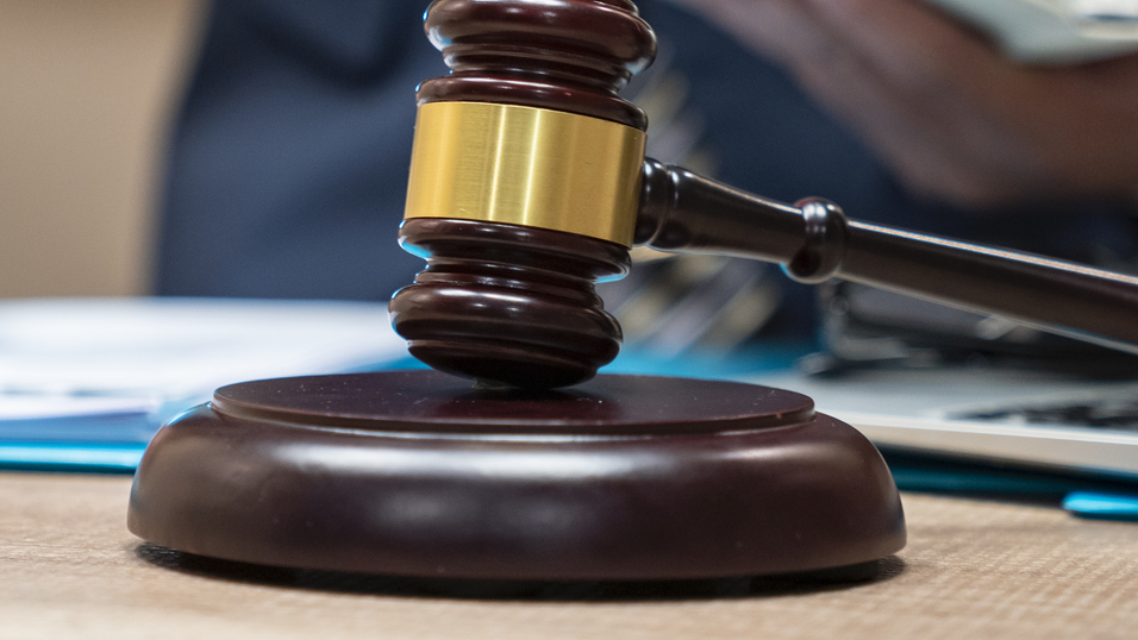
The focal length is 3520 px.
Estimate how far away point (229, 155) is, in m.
1.050
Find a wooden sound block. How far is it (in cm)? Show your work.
Location: (514, 477)
Edges: (143, 469), (893, 484)
Apparent size = √((893 − 143)² + (484 − 469)²) = 750 px
Actual size ≈ 12.4 cm
Distance = focal length × actual size ÷ apparent size = 3520 × 12.4 ÷ 750 = 58.2 cm
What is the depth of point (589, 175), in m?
0.602
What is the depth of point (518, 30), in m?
0.602
